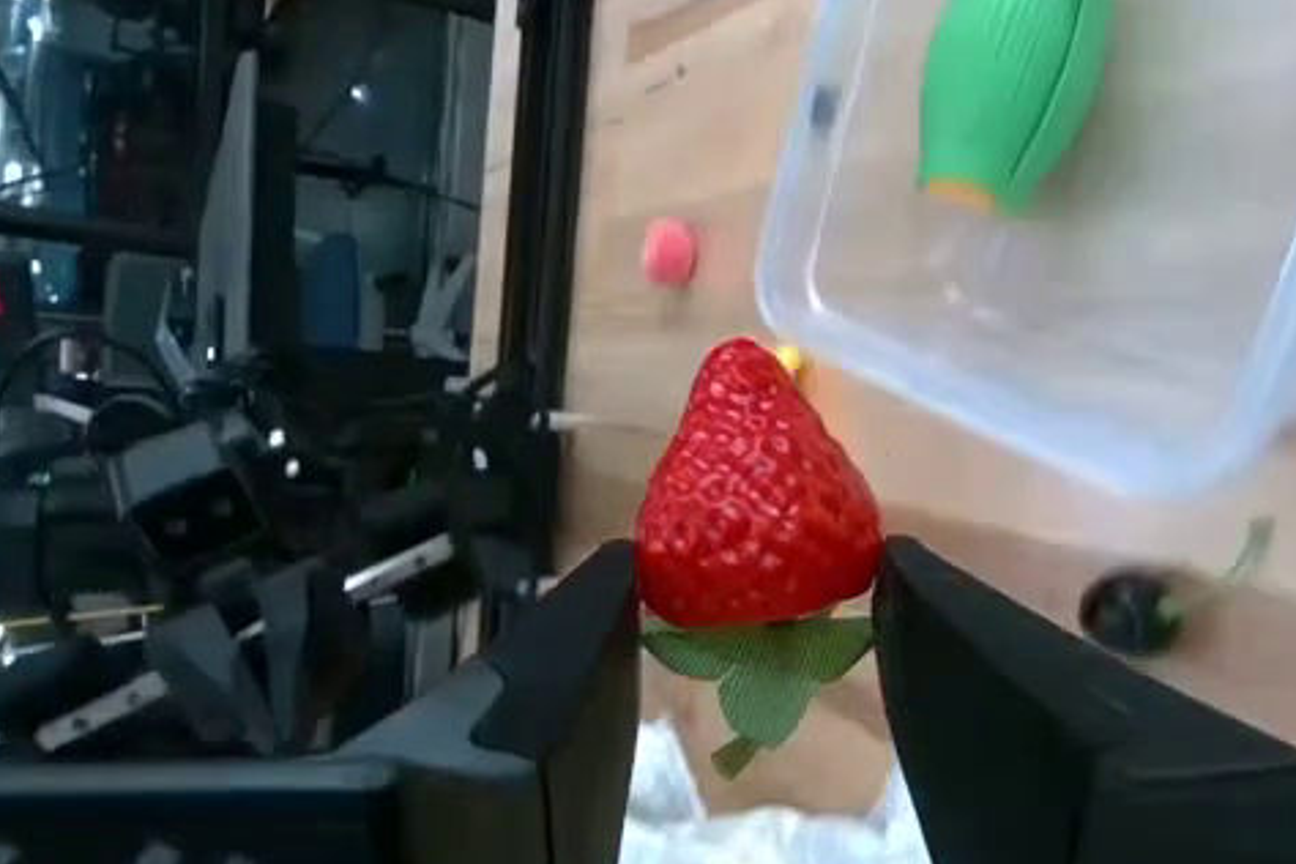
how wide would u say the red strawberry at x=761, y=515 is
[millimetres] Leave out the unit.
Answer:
26
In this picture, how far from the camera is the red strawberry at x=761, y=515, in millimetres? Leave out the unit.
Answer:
102
